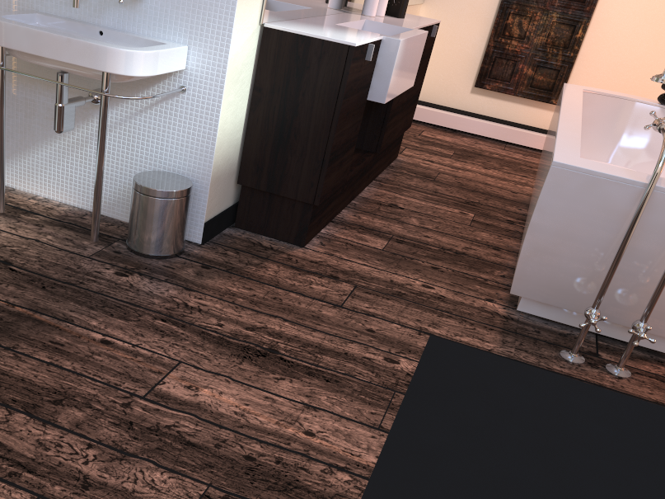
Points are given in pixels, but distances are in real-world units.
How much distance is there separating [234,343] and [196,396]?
0.31m

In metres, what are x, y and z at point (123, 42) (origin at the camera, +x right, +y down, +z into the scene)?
(-0.75, -0.74, 2.61)

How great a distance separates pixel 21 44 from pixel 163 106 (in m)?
0.53

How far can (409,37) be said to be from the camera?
3186 mm

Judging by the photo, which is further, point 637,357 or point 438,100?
point 438,100

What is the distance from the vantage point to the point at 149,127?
2.76m

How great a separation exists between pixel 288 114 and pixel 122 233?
80 centimetres

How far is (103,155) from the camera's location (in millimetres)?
2498

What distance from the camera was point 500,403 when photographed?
2.54 ft

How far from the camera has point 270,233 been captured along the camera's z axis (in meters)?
3.08

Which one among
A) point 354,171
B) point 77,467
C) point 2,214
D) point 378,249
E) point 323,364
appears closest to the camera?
point 77,467

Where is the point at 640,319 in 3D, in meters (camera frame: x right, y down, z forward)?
(1.02, 0.23, 2.47)

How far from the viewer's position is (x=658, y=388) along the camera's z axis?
99.0 inches

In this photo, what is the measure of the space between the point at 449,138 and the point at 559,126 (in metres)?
2.51

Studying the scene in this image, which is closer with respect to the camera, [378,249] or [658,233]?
[658,233]

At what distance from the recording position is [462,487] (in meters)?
0.64

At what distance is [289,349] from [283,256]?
70 cm

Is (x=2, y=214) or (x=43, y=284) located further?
(x=2, y=214)

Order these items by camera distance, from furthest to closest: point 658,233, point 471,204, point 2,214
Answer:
point 471,204, point 2,214, point 658,233

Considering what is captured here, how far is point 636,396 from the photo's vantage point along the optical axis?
2.44 meters

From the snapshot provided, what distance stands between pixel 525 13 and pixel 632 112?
158 centimetres

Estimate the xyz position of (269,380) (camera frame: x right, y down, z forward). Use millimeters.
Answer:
(-185, 382, 2118)

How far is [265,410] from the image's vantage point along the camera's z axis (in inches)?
78.3
